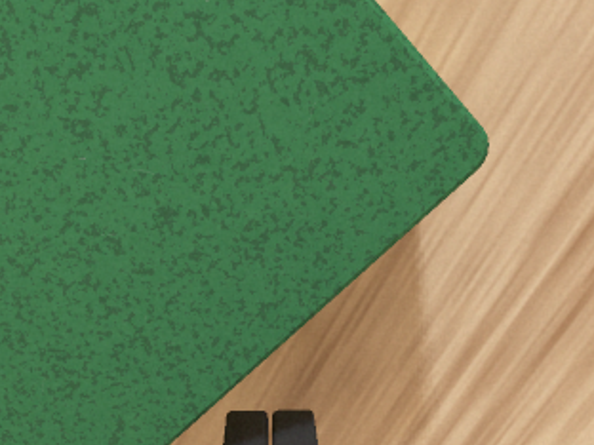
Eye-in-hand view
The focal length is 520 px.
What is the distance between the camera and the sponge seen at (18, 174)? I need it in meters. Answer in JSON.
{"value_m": 0.062}
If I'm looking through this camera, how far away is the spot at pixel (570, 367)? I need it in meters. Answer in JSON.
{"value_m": 0.116}
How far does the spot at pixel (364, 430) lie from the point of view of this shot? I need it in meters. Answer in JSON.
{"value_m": 0.117}
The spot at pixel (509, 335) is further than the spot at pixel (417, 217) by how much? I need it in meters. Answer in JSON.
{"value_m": 0.046}
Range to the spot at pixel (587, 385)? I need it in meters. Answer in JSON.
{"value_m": 0.118}
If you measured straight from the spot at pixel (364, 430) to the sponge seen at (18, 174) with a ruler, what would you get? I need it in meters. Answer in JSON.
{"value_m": 0.091}
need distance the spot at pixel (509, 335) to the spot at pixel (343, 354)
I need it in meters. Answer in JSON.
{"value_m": 0.035}
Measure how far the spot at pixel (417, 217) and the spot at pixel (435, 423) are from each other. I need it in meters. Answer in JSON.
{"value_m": 0.070}
